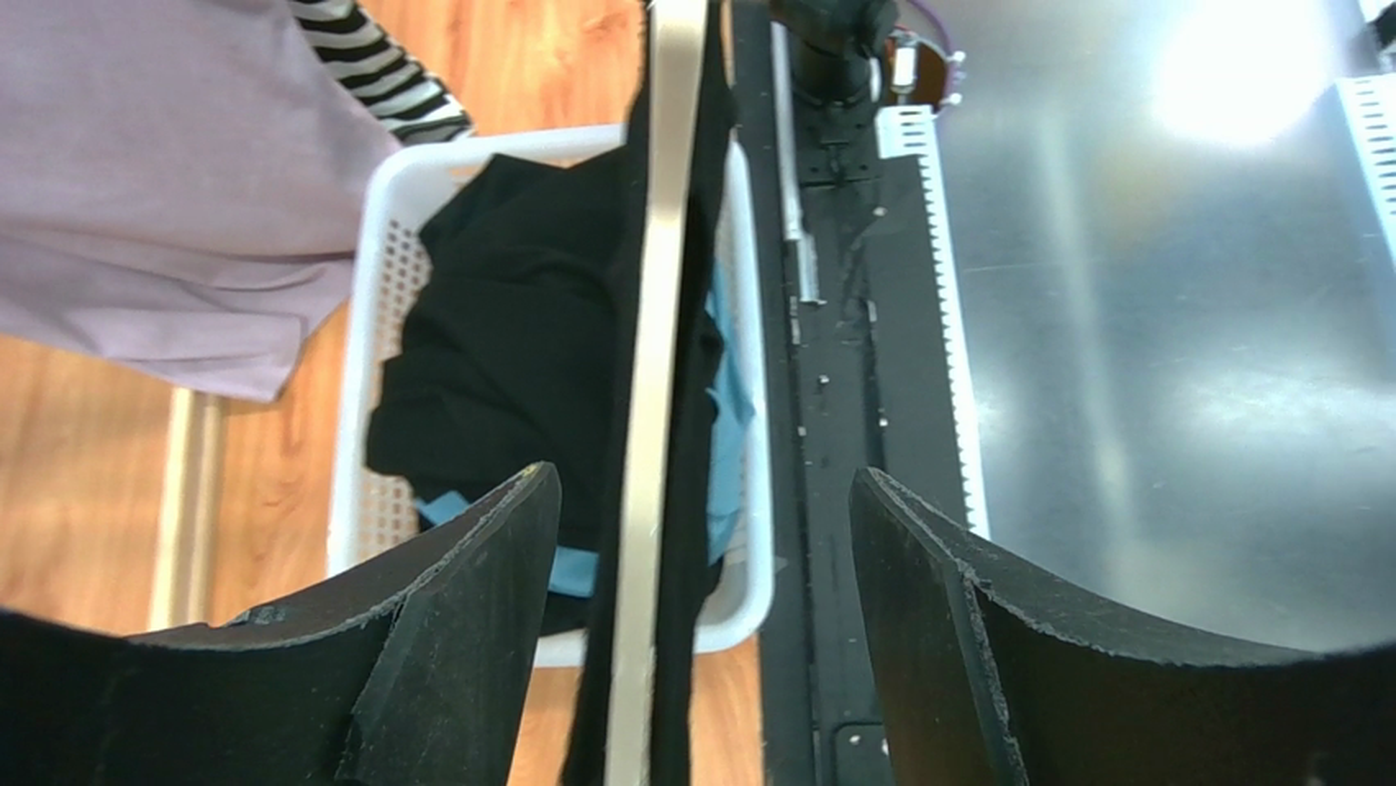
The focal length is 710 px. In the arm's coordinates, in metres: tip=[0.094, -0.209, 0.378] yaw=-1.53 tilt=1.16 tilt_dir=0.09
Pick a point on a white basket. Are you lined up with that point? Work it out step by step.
White basket: at (418, 179)
Spot straight below the gripper: (752, 563)
Offset right in the picture ≈ -0.236 m
Offset up in the picture ≈ 0.266 m
Picture right, in the arm's axes = (cos(yaw), sin(yaw)) = (cos(-1.53), sin(-1.53)) = (0.041, -0.999)
Picture up, in the arm's axes = (-sin(yaw), cos(yaw)) = (0.999, 0.041)
Move = offset right · picture right + offset up · picture up = -0.236 · (0.041, -0.999) + 0.266 · (0.999, 0.041) = (0.256, 0.247) m
Goal = tip + move = (0.094, -0.209) + (0.256, 0.247) = (0.350, 0.038) m
Distance to move = √(0.256² + 0.247²) = 0.356 m
Lined up (within 0.02 m)? 0.356 ≥ 0.02, so no
